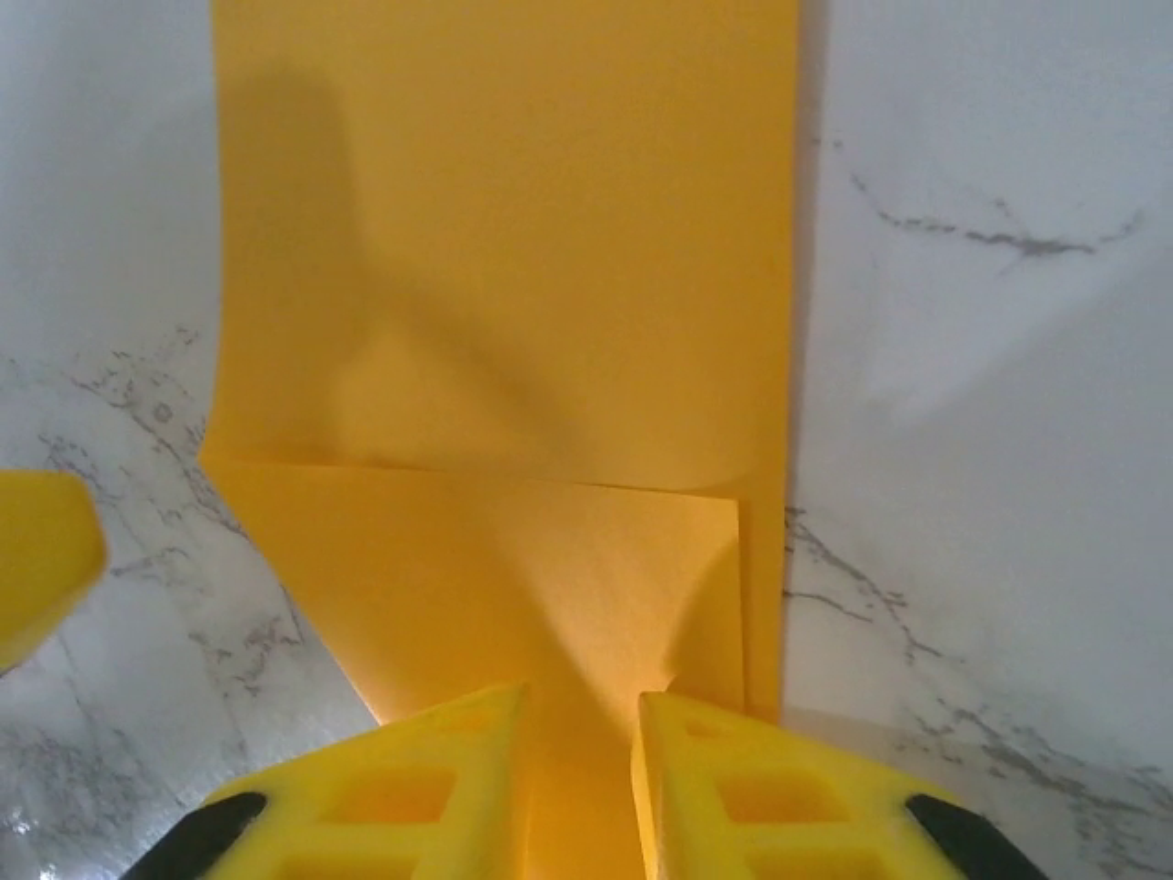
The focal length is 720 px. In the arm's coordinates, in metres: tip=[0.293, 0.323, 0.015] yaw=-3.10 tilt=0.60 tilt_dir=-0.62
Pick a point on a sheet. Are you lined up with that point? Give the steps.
Sheet: at (495, 239)
Going straight down, the gripper lands at: (602, 714)
Error right in the picture ≈ -0.015 m
Error up in the picture ≈ 0.064 m
Picture right, in the arm's axes = (cos(yaw), sin(yaw)) = (cos(-3.10), sin(-3.10)) = (-0.999, -0.042)
Picture up, in the arm's axes = (-sin(yaw), cos(yaw)) = (0.042, -0.999)
Move = error right · picture right + error up · picture up = -0.015 · (-0.999, -0.042) + 0.064 · (0.042, -0.999) = (0.018, -0.063) m
Goal = tip + move = (0.293, 0.323) + (0.018, -0.063) = (0.311, 0.260) m
Distance to move = √(0.018² + (-0.063)²) = 0.066 m
Lined up (within 0.02 m)? 0.066 ≥ 0.02, so no
